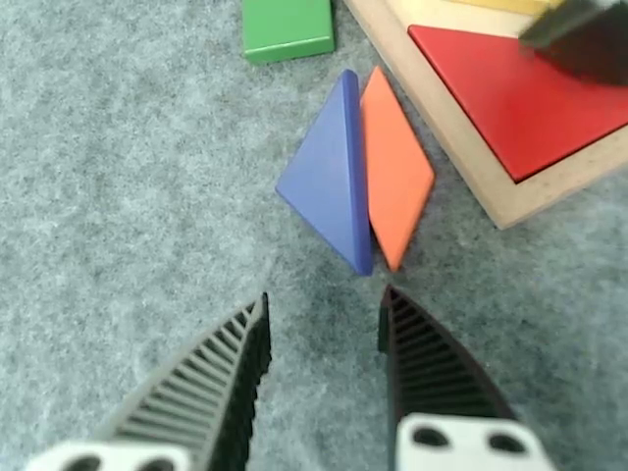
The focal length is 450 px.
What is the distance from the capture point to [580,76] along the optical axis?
0.14 metres

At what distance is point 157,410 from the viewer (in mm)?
86

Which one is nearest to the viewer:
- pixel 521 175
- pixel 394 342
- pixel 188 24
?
pixel 394 342

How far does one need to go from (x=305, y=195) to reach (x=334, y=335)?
1.86 inches

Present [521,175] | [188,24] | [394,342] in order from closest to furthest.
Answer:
1. [394,342]
2. [521,175]
3. [188,24]

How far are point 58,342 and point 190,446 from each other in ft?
0.37

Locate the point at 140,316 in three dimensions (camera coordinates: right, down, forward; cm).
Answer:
(-5.8, 3.1, 16.1)

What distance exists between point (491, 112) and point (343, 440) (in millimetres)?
114

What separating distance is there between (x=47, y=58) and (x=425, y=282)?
18.1cm

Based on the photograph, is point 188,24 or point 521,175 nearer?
point 521,175

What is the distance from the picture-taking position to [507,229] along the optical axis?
0.14 metres

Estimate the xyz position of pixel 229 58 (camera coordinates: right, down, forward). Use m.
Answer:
(-0.029, -0.067, 0.174)

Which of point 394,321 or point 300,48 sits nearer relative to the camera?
point 394,321

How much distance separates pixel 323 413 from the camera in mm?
146

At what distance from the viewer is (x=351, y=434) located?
14.3 cm

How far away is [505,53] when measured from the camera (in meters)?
0.14

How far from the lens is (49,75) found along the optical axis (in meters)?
0.19

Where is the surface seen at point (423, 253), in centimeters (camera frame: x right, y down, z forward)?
(3.9, 0.7, 14.4)

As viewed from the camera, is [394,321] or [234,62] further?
[234,62]

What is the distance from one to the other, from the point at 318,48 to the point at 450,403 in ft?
0.42

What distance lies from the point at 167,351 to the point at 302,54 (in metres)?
0.12

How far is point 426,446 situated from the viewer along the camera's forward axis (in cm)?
7.4

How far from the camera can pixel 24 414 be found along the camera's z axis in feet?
0.53
